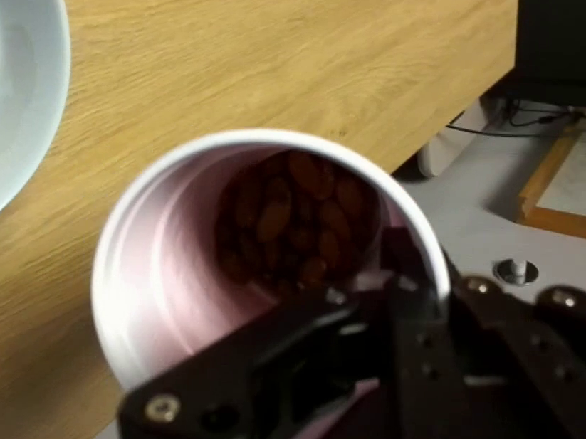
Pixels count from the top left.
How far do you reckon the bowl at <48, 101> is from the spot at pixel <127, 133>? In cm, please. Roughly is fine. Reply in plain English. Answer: Somewhere around 10 cm.
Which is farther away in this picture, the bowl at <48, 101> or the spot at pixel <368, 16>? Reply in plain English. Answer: It's the spot at pixel <368, 16>.
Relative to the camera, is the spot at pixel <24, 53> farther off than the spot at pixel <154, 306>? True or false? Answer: true
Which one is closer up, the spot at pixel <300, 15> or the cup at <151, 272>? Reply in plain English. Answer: Pretty sure it's the cup at <151, 272>.
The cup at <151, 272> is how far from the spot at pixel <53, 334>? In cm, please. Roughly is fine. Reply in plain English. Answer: Looks like 20 cm.
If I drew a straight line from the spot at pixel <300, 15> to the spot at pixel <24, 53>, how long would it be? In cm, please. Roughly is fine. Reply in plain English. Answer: I get 26 cm.
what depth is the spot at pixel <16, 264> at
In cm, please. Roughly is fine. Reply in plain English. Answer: About 30 cm.
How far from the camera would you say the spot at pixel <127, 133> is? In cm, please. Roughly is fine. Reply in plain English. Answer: 34 cm.
